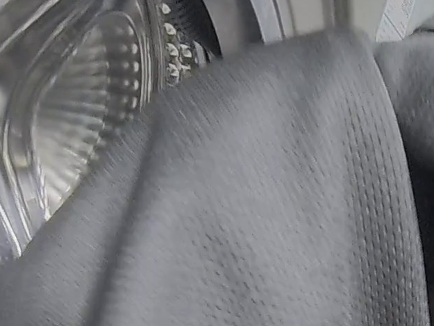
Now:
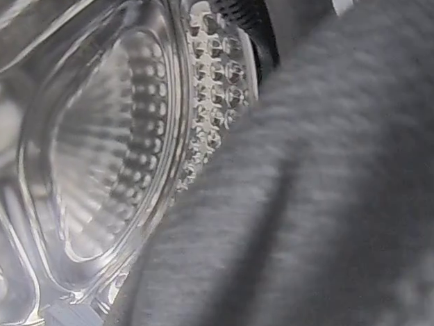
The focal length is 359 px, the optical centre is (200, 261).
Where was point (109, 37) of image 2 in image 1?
[87, 23]
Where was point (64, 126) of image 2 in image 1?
[45, 103]
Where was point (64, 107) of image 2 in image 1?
[45, 86]
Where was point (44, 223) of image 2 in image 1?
[26, 192]
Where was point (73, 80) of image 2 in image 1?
[53, 63]
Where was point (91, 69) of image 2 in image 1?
[69, 52]
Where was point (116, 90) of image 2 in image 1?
[92, 69]
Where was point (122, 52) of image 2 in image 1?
[99, 34]
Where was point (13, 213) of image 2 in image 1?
out of view
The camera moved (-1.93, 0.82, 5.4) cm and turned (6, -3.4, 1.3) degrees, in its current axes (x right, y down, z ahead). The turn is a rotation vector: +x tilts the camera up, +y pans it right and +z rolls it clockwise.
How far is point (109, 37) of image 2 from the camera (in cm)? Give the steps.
Same point in image 1: (87, 23)
Lens distortion: too large to triangulate
Depth ≈ 36.6 cm
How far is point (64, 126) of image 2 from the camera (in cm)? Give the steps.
Same point in image 1: (45, 103)
Lens distortion: too large to triangulate
Depth ≈ 37.2 cm
